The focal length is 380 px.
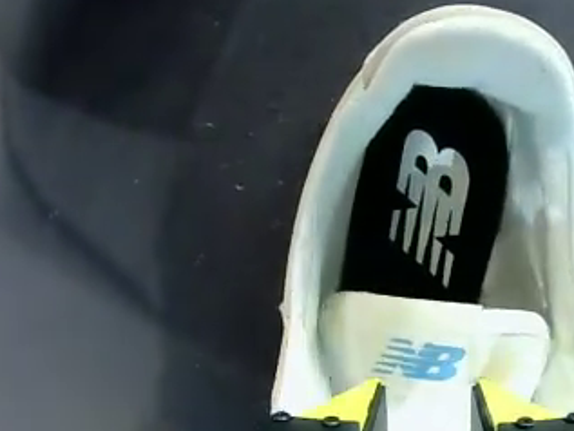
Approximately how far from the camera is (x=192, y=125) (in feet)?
0.679

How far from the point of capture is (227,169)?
0.202 meters

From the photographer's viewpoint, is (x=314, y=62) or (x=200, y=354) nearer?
(x=314, y=62)

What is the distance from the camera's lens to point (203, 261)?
20.7 cm

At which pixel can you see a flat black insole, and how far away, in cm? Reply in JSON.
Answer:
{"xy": [422, 205], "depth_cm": 15.6}

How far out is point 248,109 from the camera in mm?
198

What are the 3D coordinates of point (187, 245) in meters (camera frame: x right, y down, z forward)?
(-0.057, 0.015, 0.210)

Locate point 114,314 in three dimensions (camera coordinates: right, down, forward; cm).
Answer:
(-11.8, 5.8, 22.7)

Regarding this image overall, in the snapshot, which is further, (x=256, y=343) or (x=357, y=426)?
(x=256, y=343)

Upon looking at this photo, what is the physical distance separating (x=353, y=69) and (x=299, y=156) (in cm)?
5.2

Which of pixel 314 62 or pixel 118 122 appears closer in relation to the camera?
pixel 314 62

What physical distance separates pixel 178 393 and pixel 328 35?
0.223 meters

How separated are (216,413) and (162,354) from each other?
0.159ft

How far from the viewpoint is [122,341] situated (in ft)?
0.745

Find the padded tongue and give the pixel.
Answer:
[420, 357]

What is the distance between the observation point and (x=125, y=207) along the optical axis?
0.221 meters

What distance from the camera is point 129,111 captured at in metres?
0.219

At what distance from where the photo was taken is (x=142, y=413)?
228 mm
